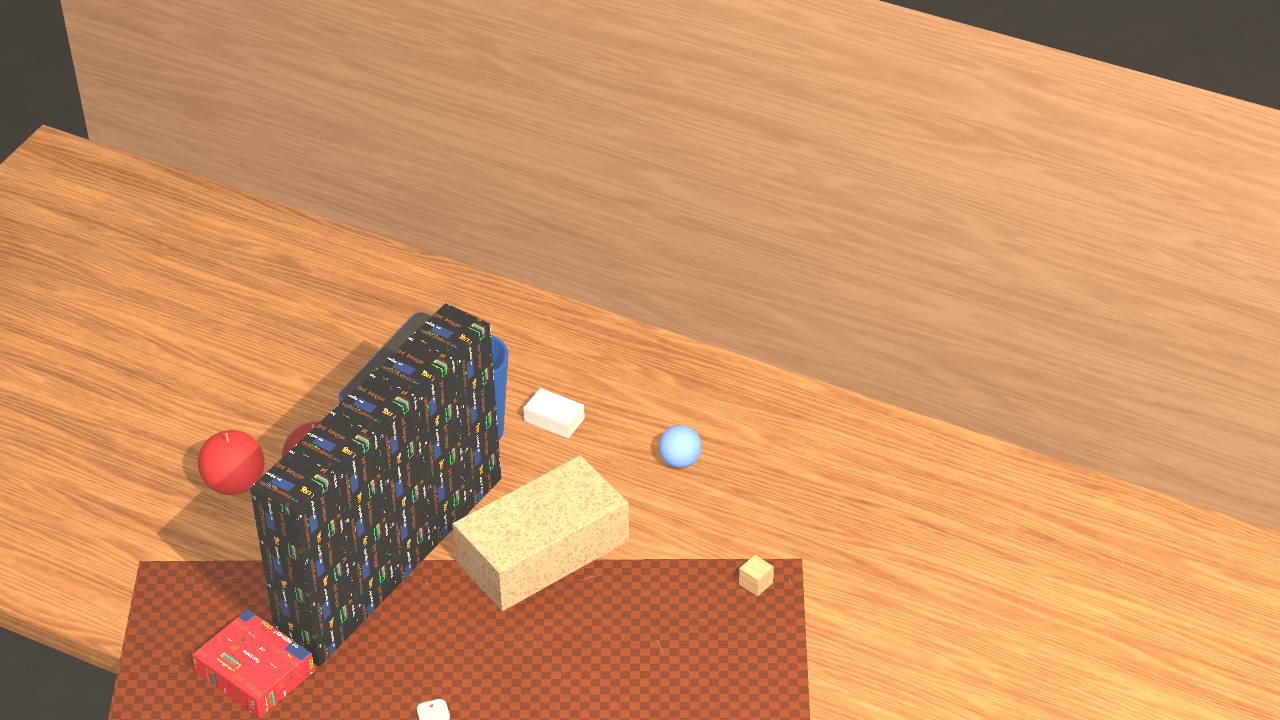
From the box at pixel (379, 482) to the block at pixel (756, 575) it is 0.37 metres.
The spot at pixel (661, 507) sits 2.53 metres from the camera.
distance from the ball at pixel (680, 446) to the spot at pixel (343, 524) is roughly 0.38 metres
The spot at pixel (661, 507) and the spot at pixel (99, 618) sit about 0.55 metres from each other.
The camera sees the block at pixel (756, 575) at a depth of 2.44 metres.
